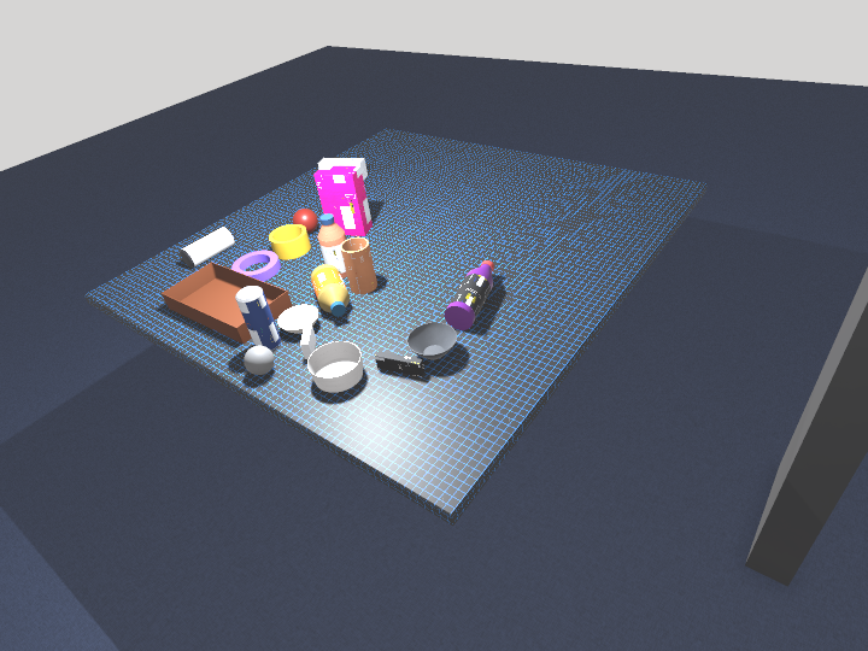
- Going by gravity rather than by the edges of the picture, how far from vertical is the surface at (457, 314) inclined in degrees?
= 1
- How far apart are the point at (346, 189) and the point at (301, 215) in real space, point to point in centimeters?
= 16
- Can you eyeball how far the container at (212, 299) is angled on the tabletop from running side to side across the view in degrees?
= 35
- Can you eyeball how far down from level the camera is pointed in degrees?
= 39
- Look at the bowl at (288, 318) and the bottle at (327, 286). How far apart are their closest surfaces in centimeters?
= 1
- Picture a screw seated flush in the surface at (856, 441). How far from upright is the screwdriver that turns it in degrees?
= 90
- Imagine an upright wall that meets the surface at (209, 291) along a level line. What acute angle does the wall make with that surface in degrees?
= 89
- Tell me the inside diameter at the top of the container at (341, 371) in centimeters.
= 10
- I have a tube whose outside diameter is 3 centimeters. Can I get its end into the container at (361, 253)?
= yes
